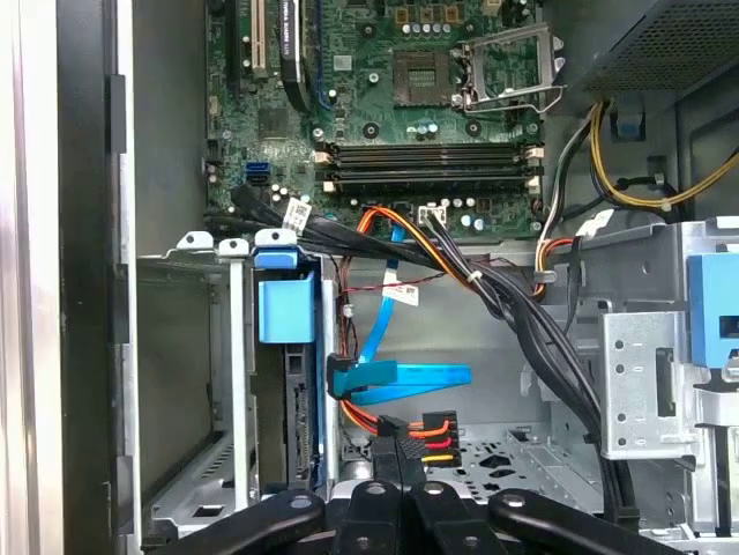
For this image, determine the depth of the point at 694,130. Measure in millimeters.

331

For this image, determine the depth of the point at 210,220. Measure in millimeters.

301

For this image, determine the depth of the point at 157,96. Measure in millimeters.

250

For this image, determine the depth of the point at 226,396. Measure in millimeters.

346

